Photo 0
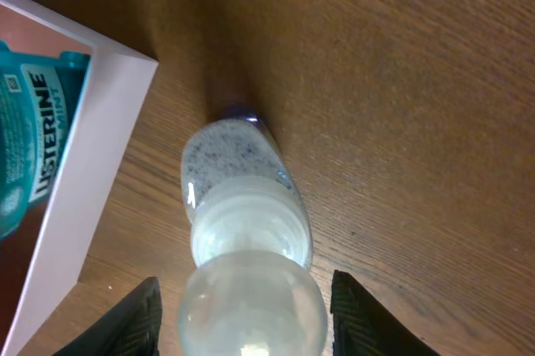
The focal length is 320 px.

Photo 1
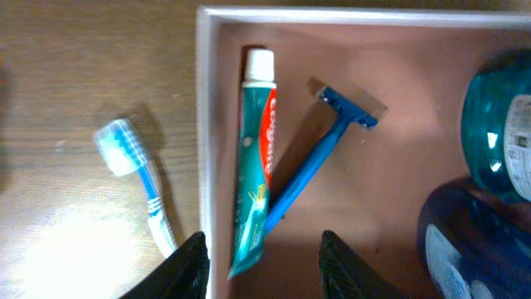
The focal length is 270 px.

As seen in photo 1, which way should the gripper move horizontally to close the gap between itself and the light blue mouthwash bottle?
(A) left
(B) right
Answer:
(B)
